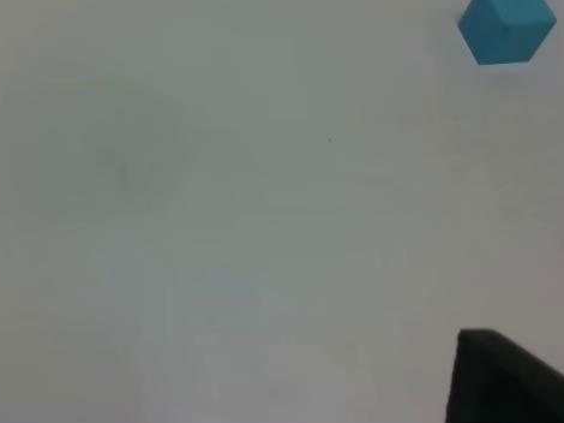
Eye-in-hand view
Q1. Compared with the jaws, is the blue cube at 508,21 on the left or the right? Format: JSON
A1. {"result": "right"}

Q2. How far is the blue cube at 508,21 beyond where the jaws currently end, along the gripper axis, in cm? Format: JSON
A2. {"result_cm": 36.3}

